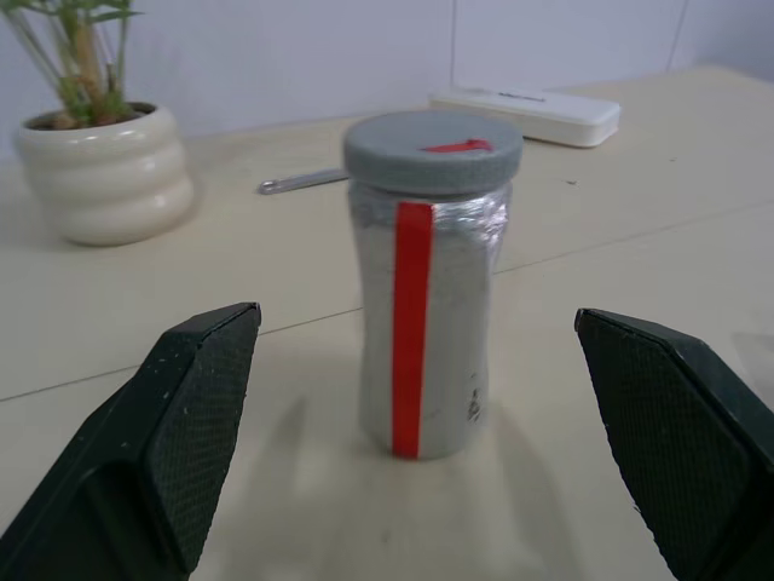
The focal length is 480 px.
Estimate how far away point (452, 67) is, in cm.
63.7
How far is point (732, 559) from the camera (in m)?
0.06
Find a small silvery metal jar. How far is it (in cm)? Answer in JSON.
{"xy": [431, 172], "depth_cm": 11.8}
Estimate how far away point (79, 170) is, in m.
0.31
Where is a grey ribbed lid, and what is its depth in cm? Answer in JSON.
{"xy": [385, 156], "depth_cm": 12.0}
